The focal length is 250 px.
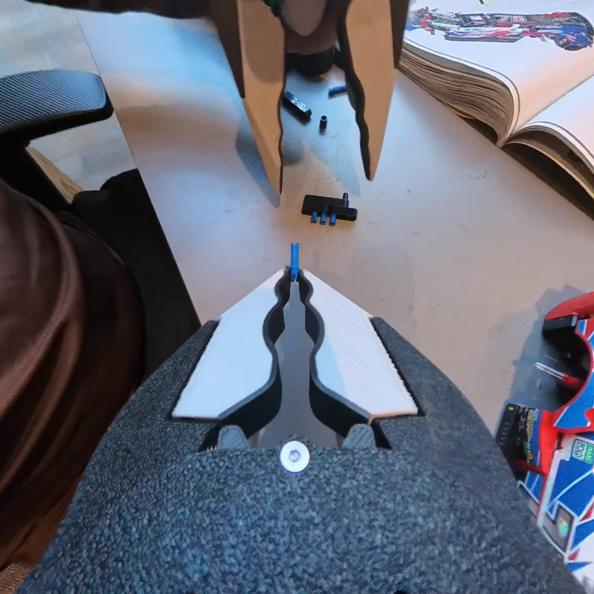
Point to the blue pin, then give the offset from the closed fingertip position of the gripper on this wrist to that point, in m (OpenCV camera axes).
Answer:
(294, 261), offset (-0.001, -0.007, -0.007)

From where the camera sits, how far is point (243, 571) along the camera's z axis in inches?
1.50

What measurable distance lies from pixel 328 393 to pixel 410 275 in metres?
0.162

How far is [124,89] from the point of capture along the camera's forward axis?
0.272 m

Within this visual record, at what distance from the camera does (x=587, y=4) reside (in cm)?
25.0

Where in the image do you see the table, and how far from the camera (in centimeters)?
(434, 257), 20.5 centimeters

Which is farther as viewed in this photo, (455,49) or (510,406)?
(455,49)

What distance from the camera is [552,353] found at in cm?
17.9

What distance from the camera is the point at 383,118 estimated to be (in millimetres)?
164

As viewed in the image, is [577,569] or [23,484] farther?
[23,484]

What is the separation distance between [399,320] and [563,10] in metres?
0.366

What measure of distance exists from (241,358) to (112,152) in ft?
4.897

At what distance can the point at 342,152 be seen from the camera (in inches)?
9.47

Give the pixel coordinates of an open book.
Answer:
(514, 83)

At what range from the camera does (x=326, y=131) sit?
0.249 metres

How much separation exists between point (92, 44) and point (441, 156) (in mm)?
419

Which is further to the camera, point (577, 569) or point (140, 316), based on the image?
point (140, 316)

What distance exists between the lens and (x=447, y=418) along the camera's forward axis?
6.3 cm

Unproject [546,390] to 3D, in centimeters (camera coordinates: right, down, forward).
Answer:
(17.2, 6.5, 17.2)

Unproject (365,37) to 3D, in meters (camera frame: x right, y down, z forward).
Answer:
(0.038, -0.146, 0.140)
